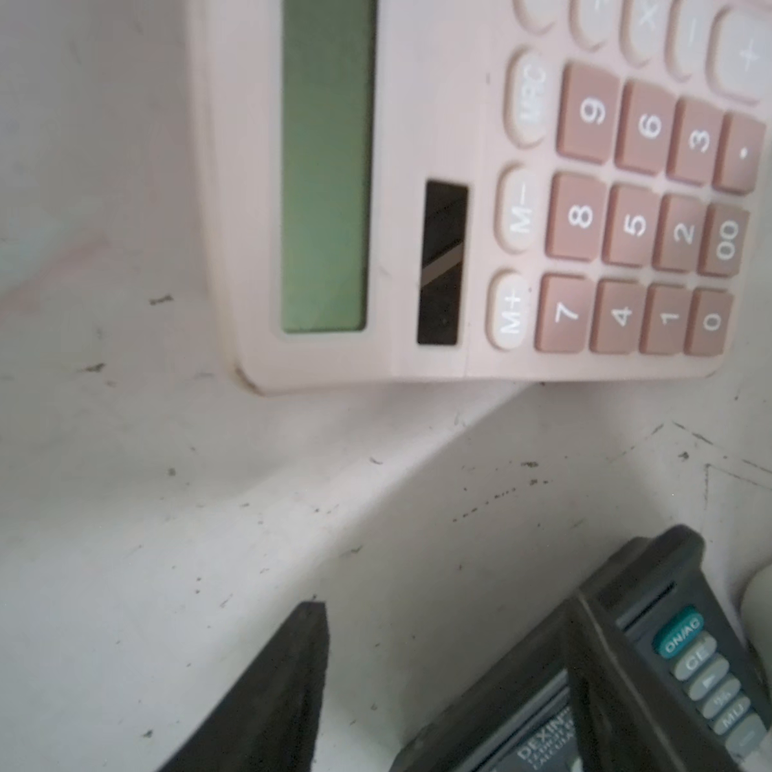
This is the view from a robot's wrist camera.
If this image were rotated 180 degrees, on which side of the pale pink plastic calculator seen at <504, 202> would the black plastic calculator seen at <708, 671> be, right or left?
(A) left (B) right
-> (A)
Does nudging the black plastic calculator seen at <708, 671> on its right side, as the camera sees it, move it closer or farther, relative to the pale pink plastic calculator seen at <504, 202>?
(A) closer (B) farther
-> (A)
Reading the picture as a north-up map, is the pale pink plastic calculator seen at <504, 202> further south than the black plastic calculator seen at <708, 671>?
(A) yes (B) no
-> (B)
